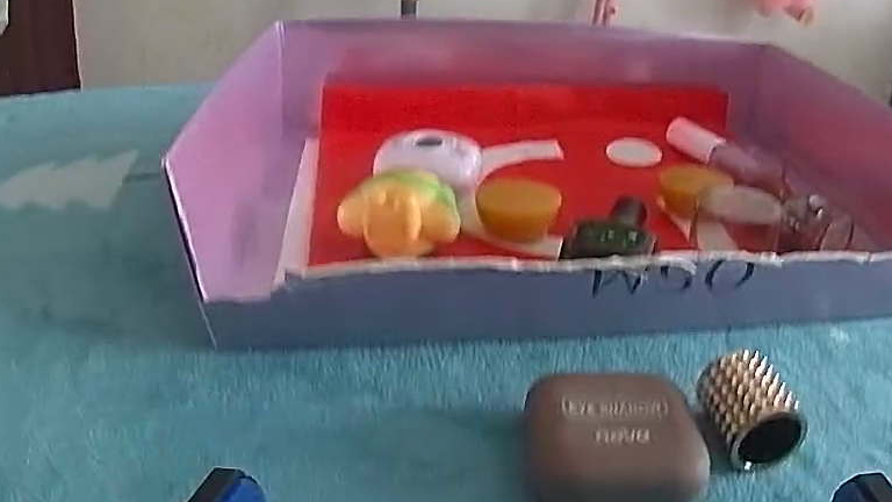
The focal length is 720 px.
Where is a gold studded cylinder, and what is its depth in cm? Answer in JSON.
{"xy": [753, 415], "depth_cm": 19.4}
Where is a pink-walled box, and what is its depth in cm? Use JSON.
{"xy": [488, 299], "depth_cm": 22.5}
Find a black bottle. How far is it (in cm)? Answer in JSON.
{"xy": [610, 236], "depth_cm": 27.2}
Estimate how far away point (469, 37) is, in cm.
39.5
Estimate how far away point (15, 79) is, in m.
0.950
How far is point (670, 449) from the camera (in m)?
0.186
